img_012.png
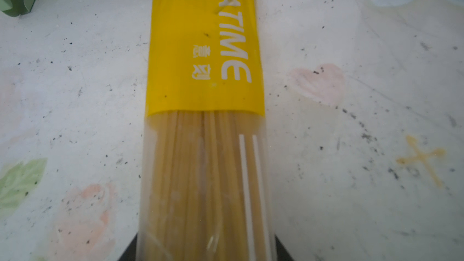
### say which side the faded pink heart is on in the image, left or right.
right

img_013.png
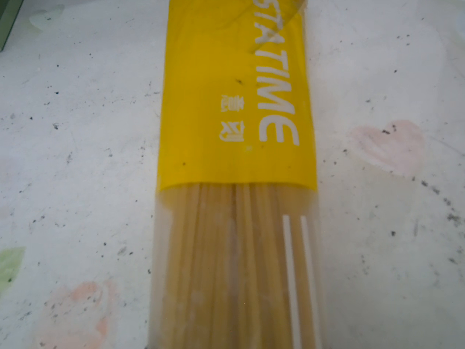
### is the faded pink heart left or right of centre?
right

